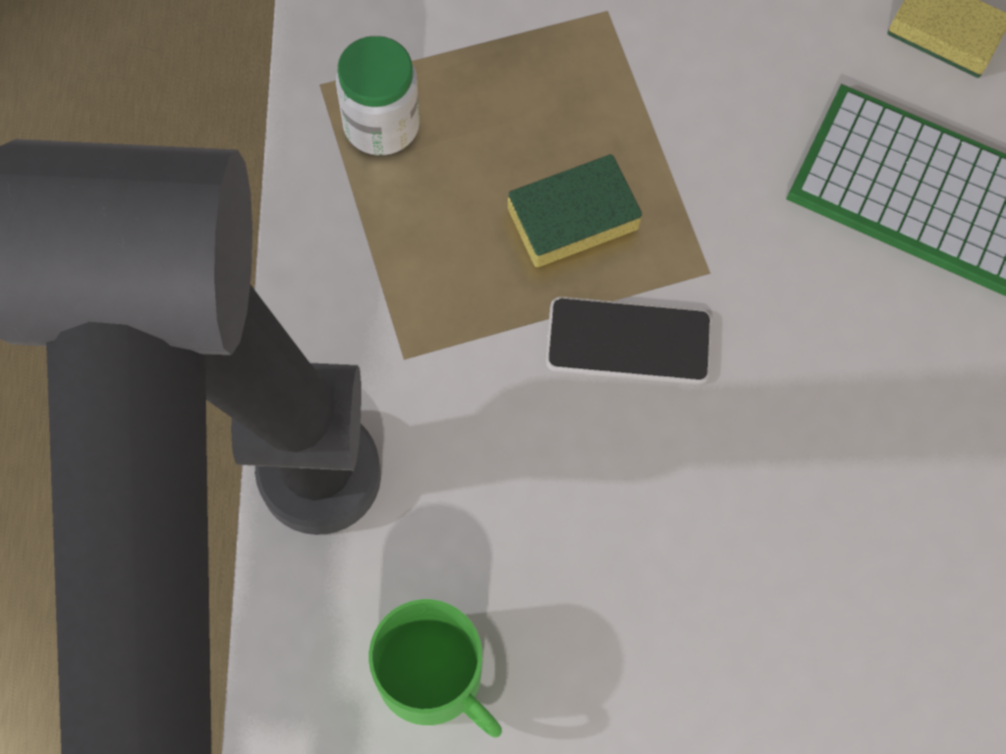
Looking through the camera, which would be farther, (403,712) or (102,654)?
(403,712)

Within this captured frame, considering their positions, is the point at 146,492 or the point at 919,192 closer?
the point at 146,492

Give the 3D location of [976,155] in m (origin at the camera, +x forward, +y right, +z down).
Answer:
(1.316, 0.433, -0.203)

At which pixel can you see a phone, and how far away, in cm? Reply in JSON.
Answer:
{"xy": [629, 341], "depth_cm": 125.6}

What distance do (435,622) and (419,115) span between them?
1.524 ft

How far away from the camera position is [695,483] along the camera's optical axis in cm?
122.3

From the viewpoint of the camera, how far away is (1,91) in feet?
7.131

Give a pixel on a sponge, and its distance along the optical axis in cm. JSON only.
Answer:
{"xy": [574, 210], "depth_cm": 127.3}

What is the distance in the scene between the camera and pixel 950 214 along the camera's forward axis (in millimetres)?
1298

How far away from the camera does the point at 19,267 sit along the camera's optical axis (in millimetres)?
515

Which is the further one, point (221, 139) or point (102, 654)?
point (221, 139)

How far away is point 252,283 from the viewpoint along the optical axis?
2.075 metres

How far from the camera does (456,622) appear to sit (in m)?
1.142

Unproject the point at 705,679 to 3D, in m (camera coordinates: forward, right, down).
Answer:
(1.167, 0.164, 0.246)

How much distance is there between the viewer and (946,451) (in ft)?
4.058

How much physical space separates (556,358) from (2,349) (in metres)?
1.087

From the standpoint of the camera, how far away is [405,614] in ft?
3.684

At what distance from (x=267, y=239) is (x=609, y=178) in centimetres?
31.1

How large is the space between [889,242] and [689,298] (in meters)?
0.190
